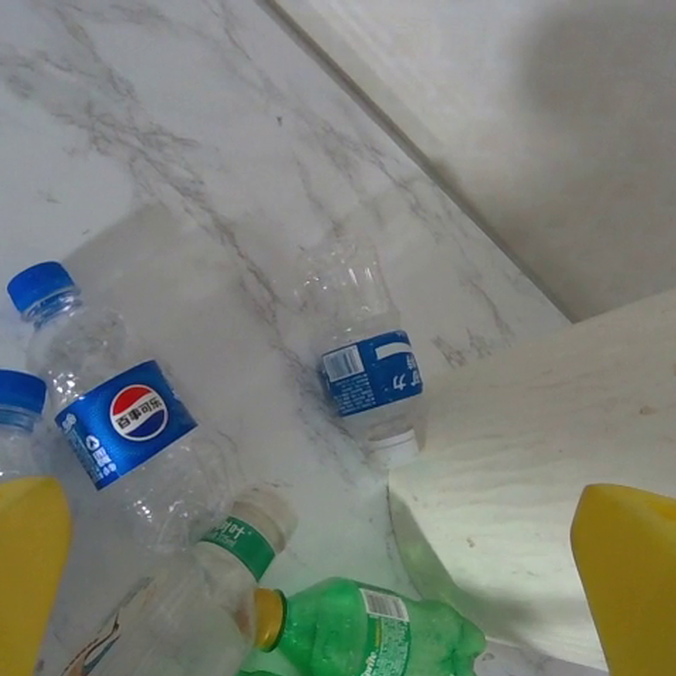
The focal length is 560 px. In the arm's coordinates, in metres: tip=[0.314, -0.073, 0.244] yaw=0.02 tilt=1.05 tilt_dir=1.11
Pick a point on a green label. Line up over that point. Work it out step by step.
Green label: at (236, 536)
Spot straight below the gripper: (19, 526)
Error right in the image ≈ 0.098 m
Error up in the image ≈ -0.002 m
Image right, in the arm's axes = (cos(yaw), sin(yaw)) = (cos(0.02), sin(0.02)) = (1.000, 0.020)
Image up, in the arm's axes = (-sin(yaw), cos(yaw)) = (-0.020, 1.000)
Move = error right * image right + error up * image up = 0.098 * (1.000, 0.020) + (-0.002) * (-0.020, 1.000) = (0.098, 0.000) m
New position = tip + move = (0.314, -0.073) + (0.098, 0.000) = (0.412, -0.073) m
Distance to move = sqrt(0.098^2 + 0.000^2) = 0.098 m
Lined up already (within 0.02 m)? 0.098 >= 0.02, so no
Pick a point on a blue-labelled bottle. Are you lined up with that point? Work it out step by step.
Blue-labelled bottle: at (368, 364)
Spot straight below the gripper: (19, 526)
Error right in the image ≈ 0.178 m
Error up in the image ≈ 0.106 m
Image right, in the arm's axes = (cos(yaw), sin(yaw)) = (cos(0.02), sin(0.02)) = (1.000, 0.020)
Image up, in the arm's axes = (-sin(yaw), cos(yaw)) = (-0.020, 1.000)
Move = error right * image right + error up * image up = 0.178 * (1.000, 0.020) + 0.106 * (-0.020, 1.000) = (0.176, 0.110) m
New position = tip + move = (0.314, -0.073) + (0.176, 0.110) = (0.490, 0.037) m
Distance to move = sqrt(0.176^2 + 0.110^2) = 0.208 m
Lined up (within 0.02 m)? 0.208 >= 0.02, so no
